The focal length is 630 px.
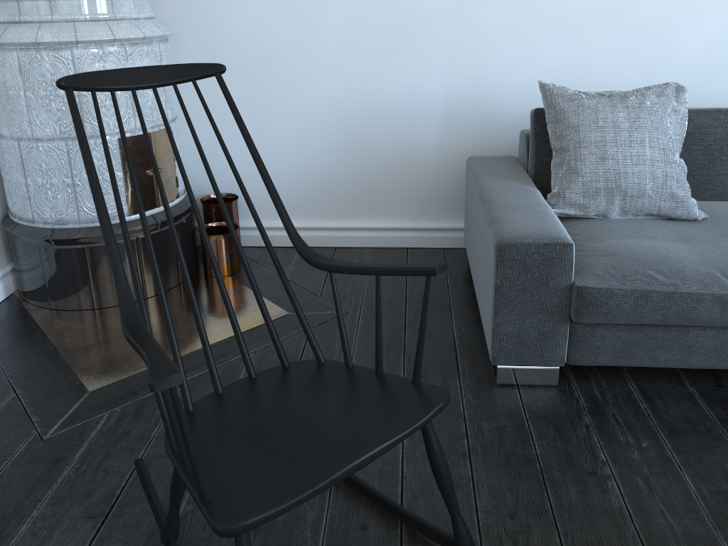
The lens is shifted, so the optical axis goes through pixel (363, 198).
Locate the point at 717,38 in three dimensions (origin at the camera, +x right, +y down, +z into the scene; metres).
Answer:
(1.49, -0.68, 2.65)

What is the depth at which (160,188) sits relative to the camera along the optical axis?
4.62 ft

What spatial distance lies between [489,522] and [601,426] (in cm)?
49

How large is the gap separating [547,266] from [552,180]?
564 mm

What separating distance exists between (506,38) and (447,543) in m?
2.03

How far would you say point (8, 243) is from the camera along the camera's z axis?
8.61ft

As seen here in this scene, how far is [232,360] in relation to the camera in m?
2.10

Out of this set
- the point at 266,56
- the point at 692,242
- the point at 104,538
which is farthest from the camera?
the point at 266,56

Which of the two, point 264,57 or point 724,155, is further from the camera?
point 264,57

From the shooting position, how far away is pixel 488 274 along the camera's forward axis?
1929 mm

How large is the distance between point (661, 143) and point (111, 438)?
6.45ft

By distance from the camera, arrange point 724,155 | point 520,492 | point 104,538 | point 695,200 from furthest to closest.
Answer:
point 724,155 > point 695,200 > point 520,492 > point 104,538

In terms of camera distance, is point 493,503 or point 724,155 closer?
point 493,503

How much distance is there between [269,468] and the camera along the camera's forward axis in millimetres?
1072

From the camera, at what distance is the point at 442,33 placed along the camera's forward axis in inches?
107

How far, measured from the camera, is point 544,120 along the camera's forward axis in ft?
7.99

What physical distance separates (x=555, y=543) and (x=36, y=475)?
4.19 ft

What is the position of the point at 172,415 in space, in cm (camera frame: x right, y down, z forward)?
(-32, 36, 105)

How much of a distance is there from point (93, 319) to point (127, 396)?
0.58 m

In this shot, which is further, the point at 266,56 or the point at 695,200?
the point at 266,56

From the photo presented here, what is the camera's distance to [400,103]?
283 centimetres

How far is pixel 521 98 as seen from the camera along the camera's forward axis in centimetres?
278

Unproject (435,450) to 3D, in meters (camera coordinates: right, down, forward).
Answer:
(0.14, 0.50, 1.25)
